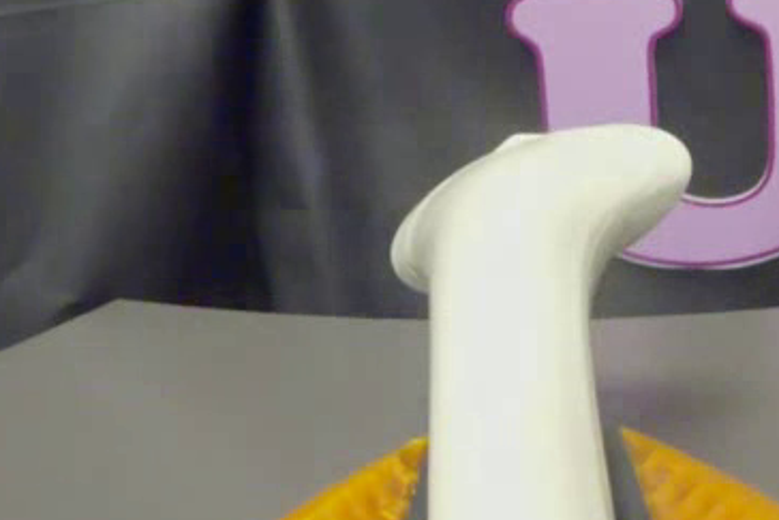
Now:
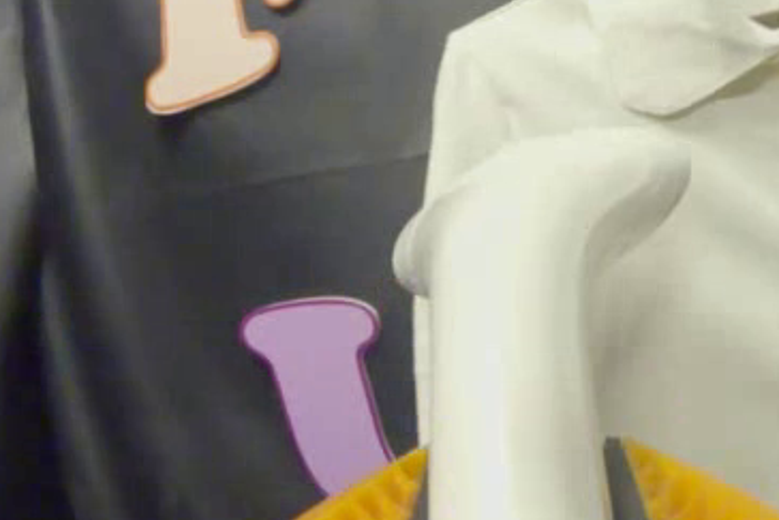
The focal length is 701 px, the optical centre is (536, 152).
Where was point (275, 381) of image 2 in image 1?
[539, 73]
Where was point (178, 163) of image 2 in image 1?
out of view
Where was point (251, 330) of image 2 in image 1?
[520, 13]
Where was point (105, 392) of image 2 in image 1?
[332, 92]
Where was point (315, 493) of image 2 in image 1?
hidden
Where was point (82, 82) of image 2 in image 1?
out of view
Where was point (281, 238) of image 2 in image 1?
out of view
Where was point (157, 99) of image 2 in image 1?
out of view
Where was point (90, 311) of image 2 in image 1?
out of view
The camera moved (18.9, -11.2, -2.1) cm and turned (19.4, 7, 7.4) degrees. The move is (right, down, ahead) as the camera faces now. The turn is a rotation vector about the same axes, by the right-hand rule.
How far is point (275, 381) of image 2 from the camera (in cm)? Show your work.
In image 1: (539, 73)
Lens distortion: too large to triangulate
Depth ≈ 60.7 cm
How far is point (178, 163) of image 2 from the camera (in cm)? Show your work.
In image 1: out of view, so can't triangulate
Depth ≈ 65.3 cm
